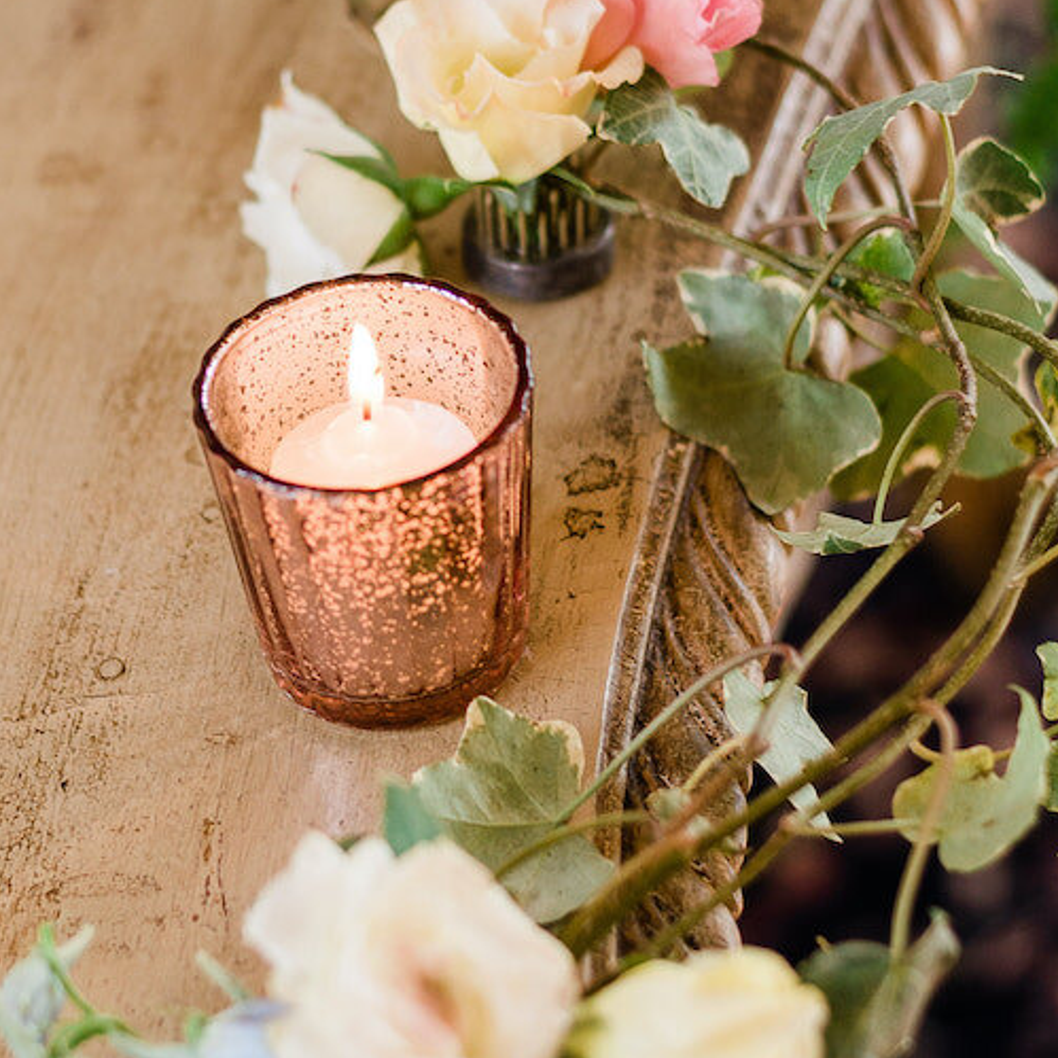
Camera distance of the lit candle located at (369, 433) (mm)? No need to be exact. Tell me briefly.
655 millimeters, roughly.

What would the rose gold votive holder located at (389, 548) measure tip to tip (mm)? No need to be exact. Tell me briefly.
About 69 millimeters.

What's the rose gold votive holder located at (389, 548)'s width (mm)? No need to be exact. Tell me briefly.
Just about 46 millimeters.

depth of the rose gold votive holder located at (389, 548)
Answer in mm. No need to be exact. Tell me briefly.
635 millimeters or so.

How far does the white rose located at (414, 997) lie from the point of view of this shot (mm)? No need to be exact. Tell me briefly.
About 566 millimeters from the camera.

